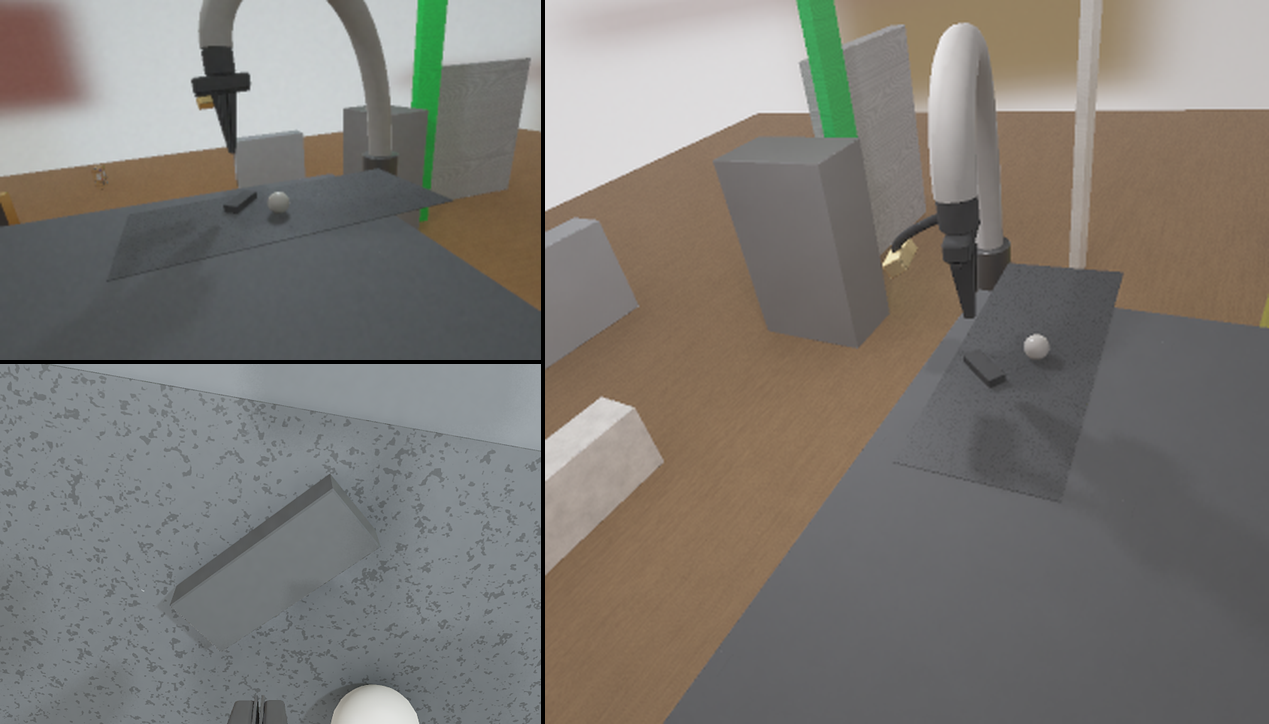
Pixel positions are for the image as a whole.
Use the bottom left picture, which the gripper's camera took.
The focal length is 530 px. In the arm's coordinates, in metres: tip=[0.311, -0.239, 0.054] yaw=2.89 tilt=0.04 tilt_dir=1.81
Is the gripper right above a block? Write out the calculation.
Block: at (276, 565)
Going straight down, the gripper lands at: (272, 539)
Gap right in the image ≈ 0.001 m
Gap up in the image ≈ -0.011 m
Image right, in the arm's axes = (cos(yaw), sin(yaw)) = (cos(2.89), sin(2.89)) = (-0.969, 0.249)
Image up, in the arm's axes = (-sin(yaw), cos(yaw)) = (-0.249, -0.969)
Move = gap right × image right + gap up × image up = 0.001 × (-0.969, 0.249) + (-0.011) × (-0.249, -0.969) = (0.002, 0.011) m
Goal = tip + move = (0.311, -0.239) + (0.002, 0.011) = (0.313, -0.228) m
Length of the move = √(0.002² + 0.011²) = 0.011 m
Lined up (within 0.02 m)? 0.011 < 0.02, so yes
